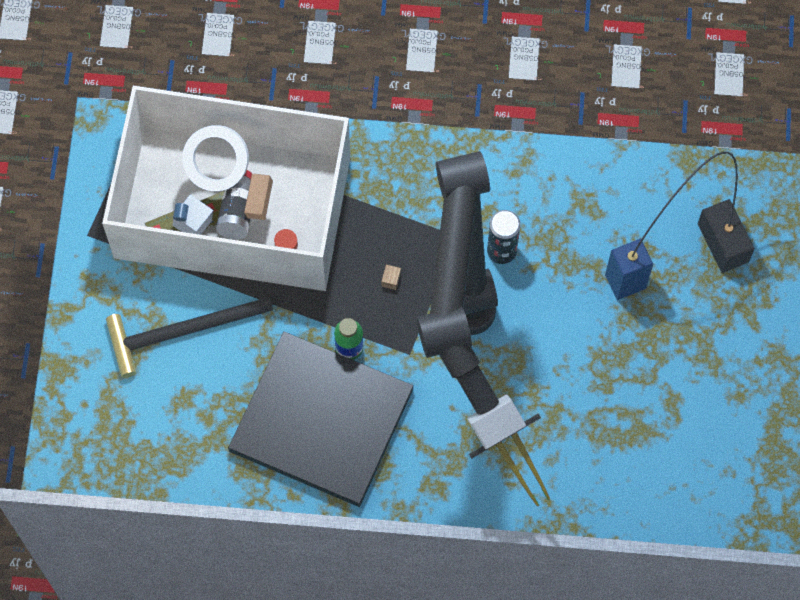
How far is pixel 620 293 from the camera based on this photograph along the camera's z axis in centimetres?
402.1

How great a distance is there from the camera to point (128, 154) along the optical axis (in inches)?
158.56

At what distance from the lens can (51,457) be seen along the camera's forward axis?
12.980 ft

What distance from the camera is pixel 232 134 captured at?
13.043 feet

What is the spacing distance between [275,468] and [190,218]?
459 millimetres

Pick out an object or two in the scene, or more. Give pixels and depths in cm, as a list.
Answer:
- bottle (235, 210): 398.4 cm

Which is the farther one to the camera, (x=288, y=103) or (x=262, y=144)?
(x=288, y=103)

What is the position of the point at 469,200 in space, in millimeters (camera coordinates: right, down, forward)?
(111, -158, 3670)

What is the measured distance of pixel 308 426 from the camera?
3947mm

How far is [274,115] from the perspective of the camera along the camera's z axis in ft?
13.154

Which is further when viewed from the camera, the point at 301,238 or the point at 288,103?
the point at 288,103

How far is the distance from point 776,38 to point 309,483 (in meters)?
1.628

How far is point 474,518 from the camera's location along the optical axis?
12.867ft

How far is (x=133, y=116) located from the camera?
13.186 ft

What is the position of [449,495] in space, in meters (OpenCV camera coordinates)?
(0.085, 0.334, 3.935)

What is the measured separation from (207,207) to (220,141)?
190 millimetres

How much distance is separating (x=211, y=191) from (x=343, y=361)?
1.330 feet

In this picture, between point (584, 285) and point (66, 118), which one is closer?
point (584, 285)
